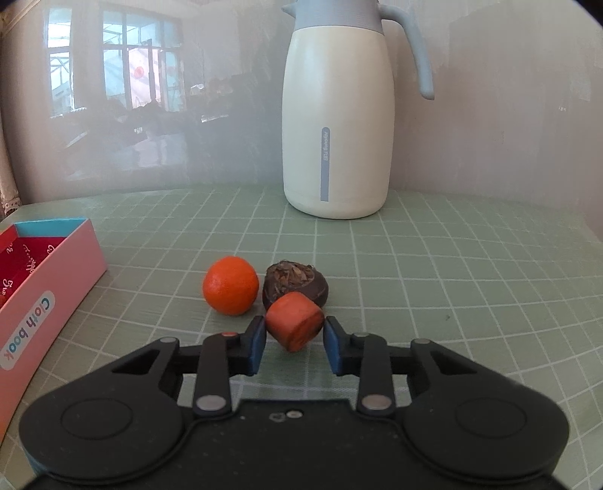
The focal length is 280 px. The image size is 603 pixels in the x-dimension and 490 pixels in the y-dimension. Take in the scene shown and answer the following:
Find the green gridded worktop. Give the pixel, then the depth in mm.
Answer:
(452, 271), 226 mm

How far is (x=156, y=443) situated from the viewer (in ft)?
0.13

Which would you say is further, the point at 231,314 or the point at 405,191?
the point at 405,191

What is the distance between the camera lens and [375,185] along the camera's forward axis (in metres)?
0.29

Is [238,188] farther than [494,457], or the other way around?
[238,188]

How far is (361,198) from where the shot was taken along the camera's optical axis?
292 millimetres

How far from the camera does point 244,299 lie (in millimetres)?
180

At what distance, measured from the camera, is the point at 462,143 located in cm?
34.4

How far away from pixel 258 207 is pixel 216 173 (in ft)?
0.45

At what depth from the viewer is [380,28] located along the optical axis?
210mm

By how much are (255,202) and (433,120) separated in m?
0.28

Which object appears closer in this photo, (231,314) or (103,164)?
(231,314)

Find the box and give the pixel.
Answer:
[53, 298]

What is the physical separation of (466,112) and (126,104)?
54.4 cm

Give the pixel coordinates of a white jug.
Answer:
[337,124]

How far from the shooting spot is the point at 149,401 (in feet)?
0.17

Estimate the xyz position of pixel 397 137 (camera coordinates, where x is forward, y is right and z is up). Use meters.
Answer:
(0.357, 0.146, 0.169)

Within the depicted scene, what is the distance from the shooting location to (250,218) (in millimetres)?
319

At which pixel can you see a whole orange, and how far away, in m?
(231, 285), 0.176 m

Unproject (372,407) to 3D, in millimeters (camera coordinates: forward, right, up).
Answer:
(55, 17, -34)

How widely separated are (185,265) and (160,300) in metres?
0.05
